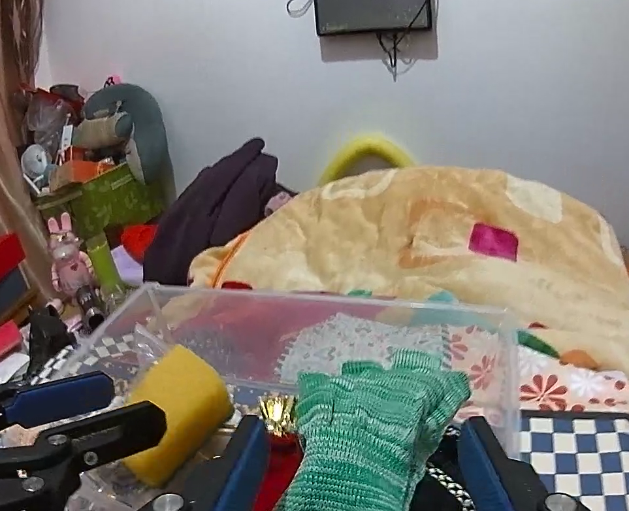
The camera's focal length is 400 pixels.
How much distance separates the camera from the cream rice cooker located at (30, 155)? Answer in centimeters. I don't see any cream rice cooker in this image.
Point to a peach blanket. (438, 240)
